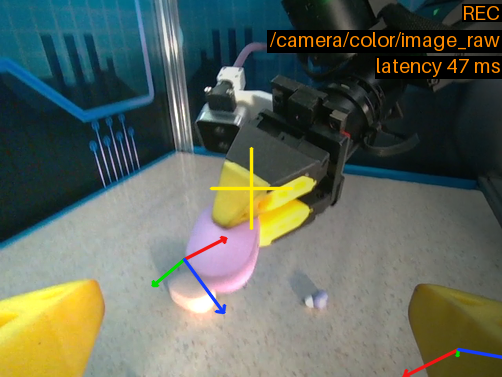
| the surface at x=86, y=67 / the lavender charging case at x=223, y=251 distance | 59.1 cm |
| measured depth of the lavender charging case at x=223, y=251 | 17.1 cm |
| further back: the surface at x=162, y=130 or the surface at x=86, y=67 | the surface at x=162, y=130 |
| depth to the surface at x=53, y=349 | 7.3 cm |
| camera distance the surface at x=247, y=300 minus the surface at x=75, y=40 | -21.0 cm |
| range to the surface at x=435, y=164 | 66.2 cm |
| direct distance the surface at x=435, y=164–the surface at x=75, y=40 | 77.2 cm |
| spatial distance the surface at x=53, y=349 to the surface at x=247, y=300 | 30.3 cm |
